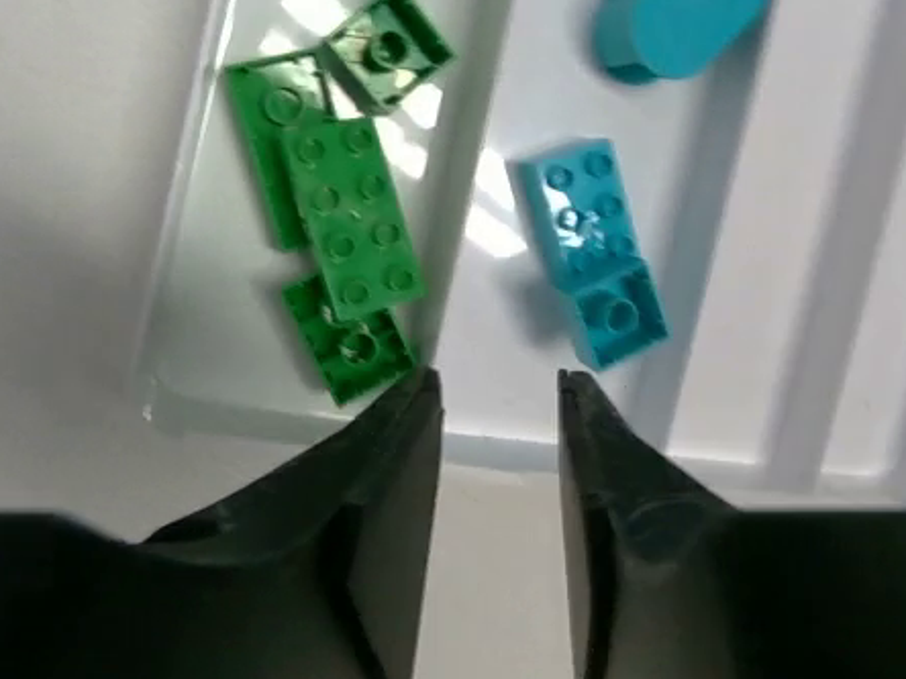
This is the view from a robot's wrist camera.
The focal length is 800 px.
Q1. Starting a slow downward pan at the top of the picture, which would a viewer see before the other: the green brick at (x=386, y=49) or the green lego at (x=341, y=178)?
(A) the green lego (B) the green brick
A1. B

Q2. If this photo were placed immediately to the right of another photo, would the white tray at (x=831, y=192) be closer to the join than to this photo's outer edge?
(A) yes (B) no
A2. B

